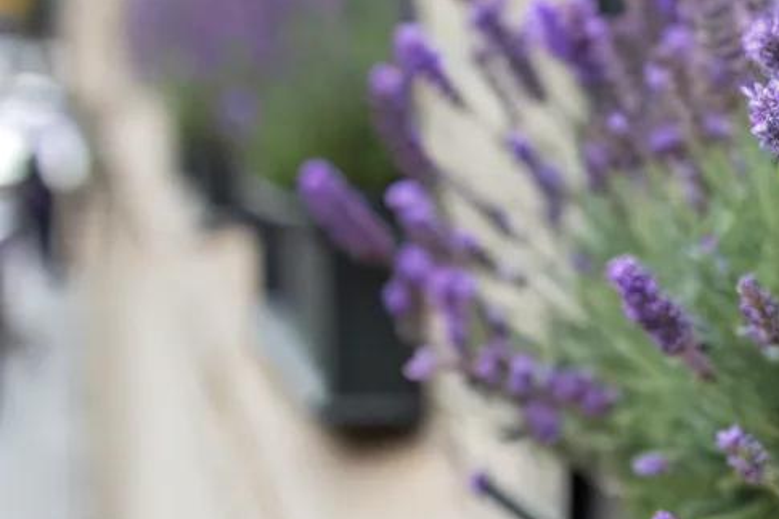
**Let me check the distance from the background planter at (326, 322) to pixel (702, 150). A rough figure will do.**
1.6 m.

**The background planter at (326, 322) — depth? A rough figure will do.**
3.2 m.

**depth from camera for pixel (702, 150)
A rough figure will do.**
1.7 m.

